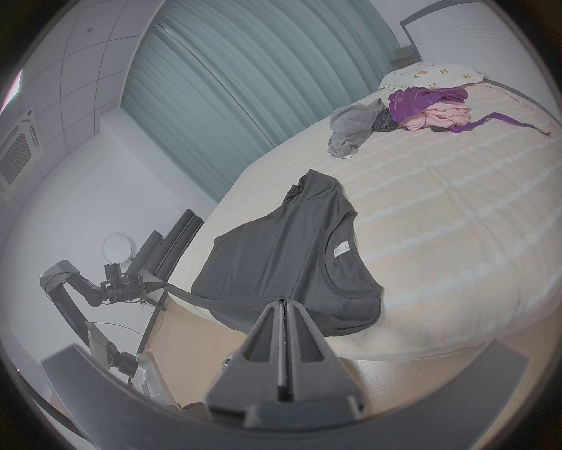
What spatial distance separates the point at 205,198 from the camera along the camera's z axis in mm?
2672

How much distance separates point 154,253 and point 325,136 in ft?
8.085

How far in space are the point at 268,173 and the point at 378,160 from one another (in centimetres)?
65.3

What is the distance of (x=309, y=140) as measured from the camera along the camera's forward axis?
85.2 cm

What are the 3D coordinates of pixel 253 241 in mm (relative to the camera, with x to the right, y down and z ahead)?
(-83, 51, 462)

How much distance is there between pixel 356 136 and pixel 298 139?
2.378 ft

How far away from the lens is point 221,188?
2.527 m

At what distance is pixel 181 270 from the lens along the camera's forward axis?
76.7cm

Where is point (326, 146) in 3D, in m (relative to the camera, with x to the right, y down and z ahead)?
(0.204, -0.349, 0.616)

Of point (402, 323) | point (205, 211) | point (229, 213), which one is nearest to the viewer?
point (402, 323)

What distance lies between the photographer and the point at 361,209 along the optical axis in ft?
0.940

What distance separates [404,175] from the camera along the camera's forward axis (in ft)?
0.852

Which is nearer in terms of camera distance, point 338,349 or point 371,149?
point 338,349

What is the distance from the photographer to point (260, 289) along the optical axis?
305mm

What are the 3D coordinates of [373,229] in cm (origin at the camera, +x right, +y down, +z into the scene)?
(16.4, 0.8, 24.1)

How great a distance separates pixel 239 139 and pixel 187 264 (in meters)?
1.639

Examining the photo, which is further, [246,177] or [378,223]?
[246,177]

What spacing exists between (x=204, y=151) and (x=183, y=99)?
2.646ft

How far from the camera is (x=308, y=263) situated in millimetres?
275

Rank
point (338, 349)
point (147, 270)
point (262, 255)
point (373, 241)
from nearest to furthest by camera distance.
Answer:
point (338, 349) < point (373, 241) < point (262, 255) < point (147, 270)

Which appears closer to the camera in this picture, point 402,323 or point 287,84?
point 402,323

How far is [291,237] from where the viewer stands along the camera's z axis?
14.22 inches

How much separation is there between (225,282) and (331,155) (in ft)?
1.844
